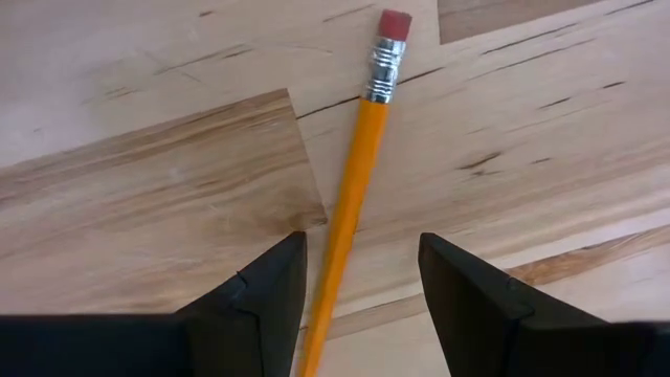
Prompt: Q: lateral offset of the orange-yellow pencil from the end effector's fingertips.
Response: 0.1 inches to the right.

Prompt: In the wrist image, what vertical offset does the orange-yellow pencil have from the end effector's pointing axis?
Response: 2.6 inches up.

